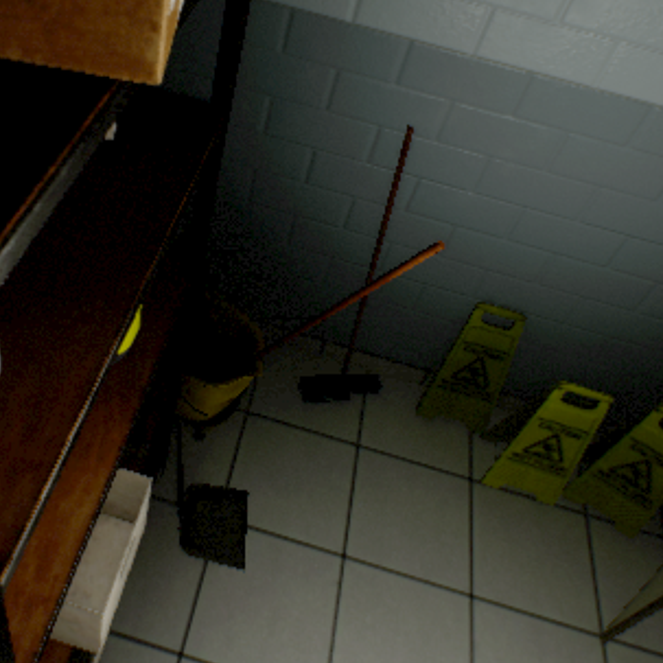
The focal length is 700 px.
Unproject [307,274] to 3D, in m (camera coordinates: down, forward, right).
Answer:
(-0.26, 3.06, -0.12)

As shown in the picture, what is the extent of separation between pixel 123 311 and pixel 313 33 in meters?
1.51

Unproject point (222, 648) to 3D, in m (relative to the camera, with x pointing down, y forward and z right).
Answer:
(1.07, 2.48, -0.39)

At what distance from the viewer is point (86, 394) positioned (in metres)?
1.01

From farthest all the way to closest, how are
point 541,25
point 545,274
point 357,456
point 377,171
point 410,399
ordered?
point 410,399
point 357,456
point 545,274
point 377,171
point 541,25

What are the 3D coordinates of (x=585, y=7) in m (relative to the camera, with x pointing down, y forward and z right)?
(-0.97, 2.11, 0.74)

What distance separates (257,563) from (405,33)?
1949 millimetres

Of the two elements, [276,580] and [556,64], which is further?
[276,580]

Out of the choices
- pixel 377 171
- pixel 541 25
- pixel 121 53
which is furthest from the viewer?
pixel 377 171

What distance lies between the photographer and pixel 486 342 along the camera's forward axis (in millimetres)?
3110

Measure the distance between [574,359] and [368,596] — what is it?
1.34 metres

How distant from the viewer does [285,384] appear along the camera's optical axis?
3.25 m

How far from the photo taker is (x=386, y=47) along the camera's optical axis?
2.26 metres

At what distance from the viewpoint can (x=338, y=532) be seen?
2.87 meters

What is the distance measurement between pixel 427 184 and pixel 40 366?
1.91 m

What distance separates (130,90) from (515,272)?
236 cm

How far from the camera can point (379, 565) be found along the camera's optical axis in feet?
9.29

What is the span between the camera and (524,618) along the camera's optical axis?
2873 mm

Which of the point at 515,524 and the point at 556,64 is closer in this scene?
the point at 556,64

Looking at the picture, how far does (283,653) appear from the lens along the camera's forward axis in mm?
2530

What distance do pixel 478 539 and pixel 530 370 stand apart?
78 centimetres

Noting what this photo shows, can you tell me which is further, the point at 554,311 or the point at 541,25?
the point at 554,311

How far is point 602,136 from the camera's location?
242cm
